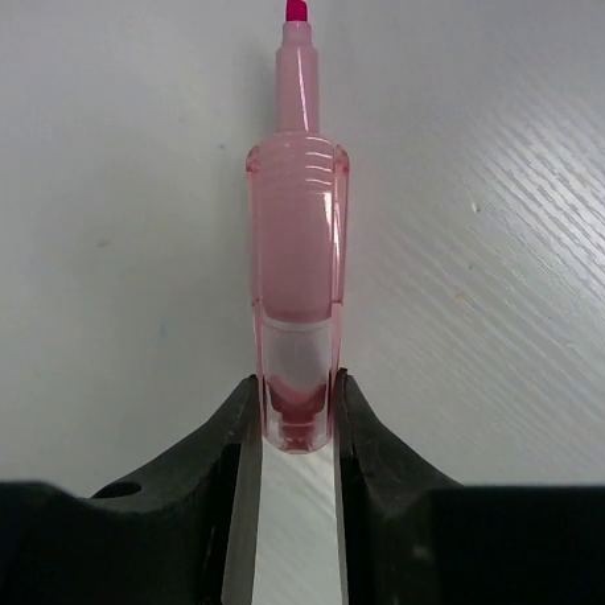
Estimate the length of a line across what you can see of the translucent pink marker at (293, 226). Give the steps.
True size ≈ 2.3 cm
Edges: (252, 226), (345, 226)
Size in the image = 345 - 252 = 93 px
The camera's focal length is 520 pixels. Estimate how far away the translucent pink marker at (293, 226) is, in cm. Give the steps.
Depth = focal length · true size / size in the image = 520 · 2.3 / 93 = 12.9 cm
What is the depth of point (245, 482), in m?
0.106
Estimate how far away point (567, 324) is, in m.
0.158
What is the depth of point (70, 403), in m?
0.181
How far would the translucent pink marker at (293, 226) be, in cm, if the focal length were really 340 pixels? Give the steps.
Depth = focal length · true size / size in the image = 340 · 2.3 / 93 = 8.4 cm
